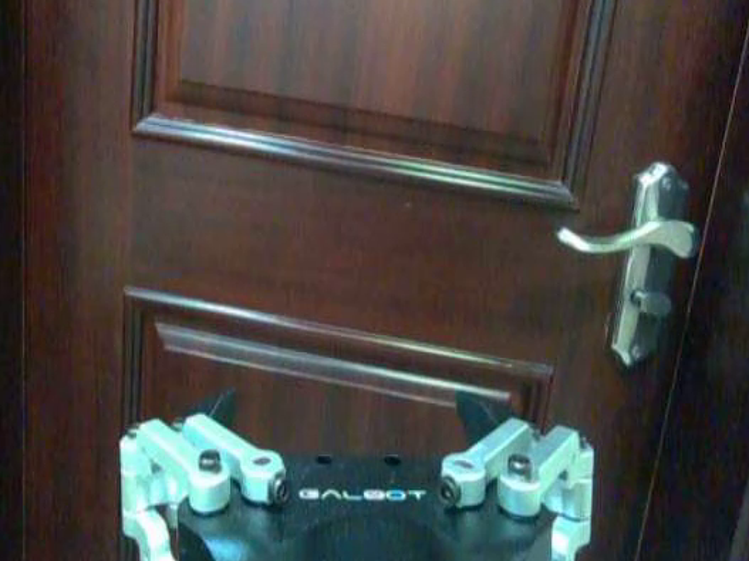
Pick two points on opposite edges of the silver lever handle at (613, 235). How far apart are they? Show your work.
Real size ≈ 11.7 cm
Opposite edges: (557, 233), (698, 239)
Size in pixels = √((698 − 557)² + (239 − 233)²) = 141 px
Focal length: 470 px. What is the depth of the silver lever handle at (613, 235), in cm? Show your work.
Depth = focal length × real size / size in pixels = 470 × 11.7 / 141 = 39.0 cm
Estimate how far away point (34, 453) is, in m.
0.541
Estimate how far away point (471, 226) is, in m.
0.465
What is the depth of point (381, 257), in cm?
47.7
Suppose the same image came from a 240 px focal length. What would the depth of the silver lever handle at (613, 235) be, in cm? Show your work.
Depth = focal length × real size / size in pixels = 240 × 11.7 / 141 = 19.9 cm
